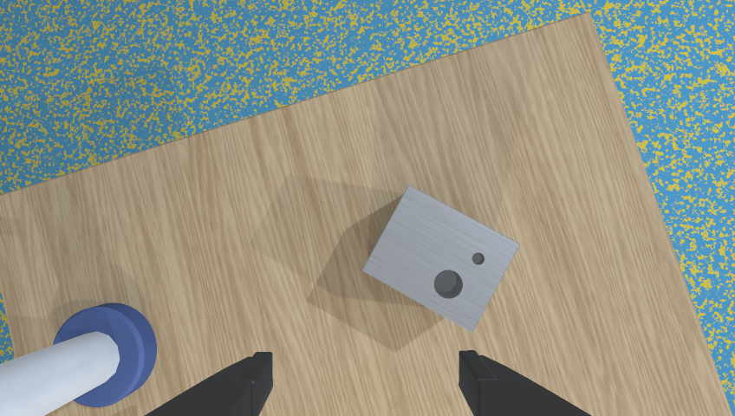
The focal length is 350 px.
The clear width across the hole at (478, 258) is 9 millimetres.
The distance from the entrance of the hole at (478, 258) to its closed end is 10 millimetres.
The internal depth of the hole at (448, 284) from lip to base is 25 millimetres.
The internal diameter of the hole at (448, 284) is 21 millimetres.
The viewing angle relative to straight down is 5 deg.
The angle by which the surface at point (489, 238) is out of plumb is 90 deg.
